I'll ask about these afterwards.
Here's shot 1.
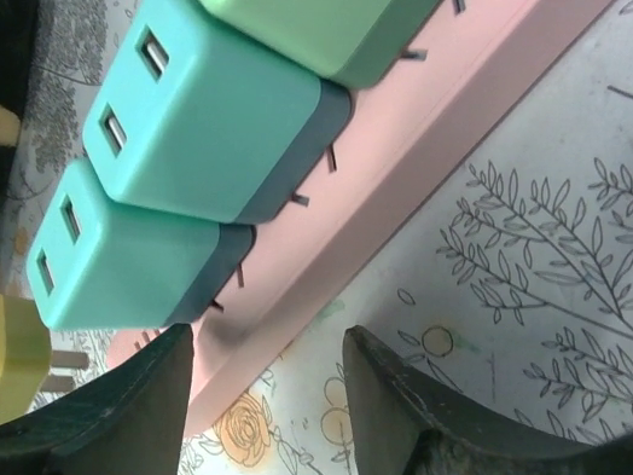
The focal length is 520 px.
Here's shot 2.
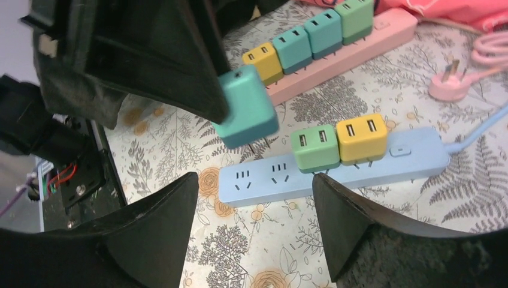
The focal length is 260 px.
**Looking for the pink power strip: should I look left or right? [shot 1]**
right

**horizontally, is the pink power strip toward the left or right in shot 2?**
right

